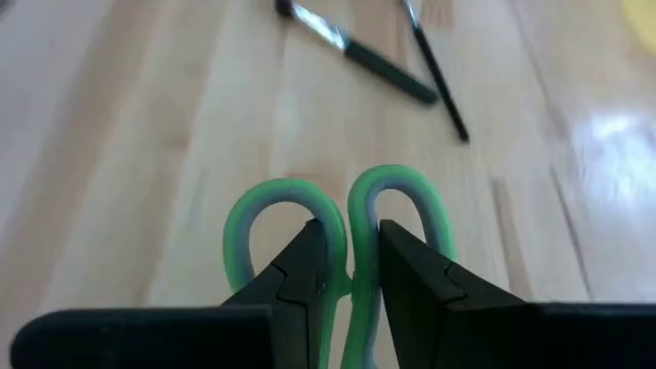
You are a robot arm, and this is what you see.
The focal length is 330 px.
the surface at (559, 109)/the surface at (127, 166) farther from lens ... The surface at (559, 109).
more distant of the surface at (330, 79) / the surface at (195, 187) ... The surface at (330, 79).
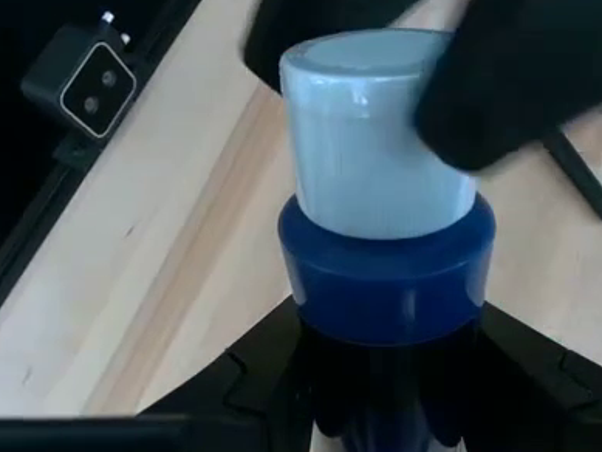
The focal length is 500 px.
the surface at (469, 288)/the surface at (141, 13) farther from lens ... The surface at (141, 13).
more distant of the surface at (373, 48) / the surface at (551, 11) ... The surface at (373, 48).
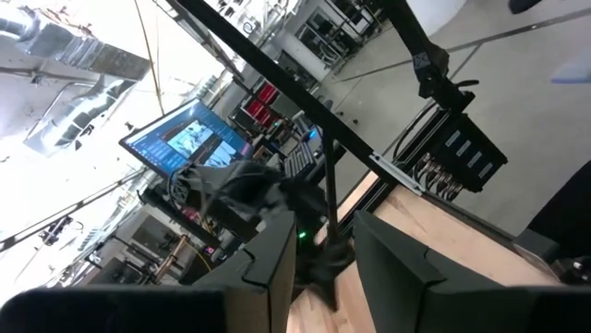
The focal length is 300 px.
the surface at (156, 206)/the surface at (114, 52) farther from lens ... The surface at (114, 52).
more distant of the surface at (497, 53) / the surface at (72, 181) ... The surface at (72, 181).
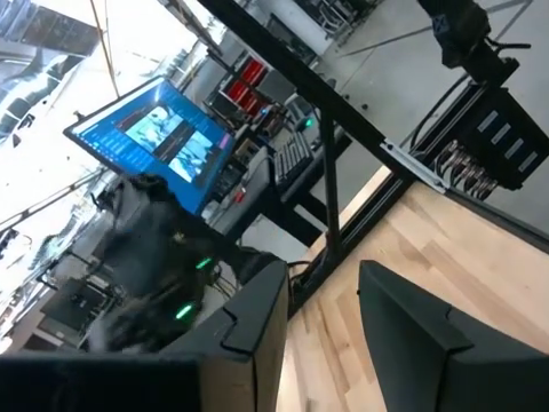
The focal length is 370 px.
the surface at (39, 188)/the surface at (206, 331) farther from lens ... The surface at (39, 188).
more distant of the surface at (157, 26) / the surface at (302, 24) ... The surface at (302, 24).
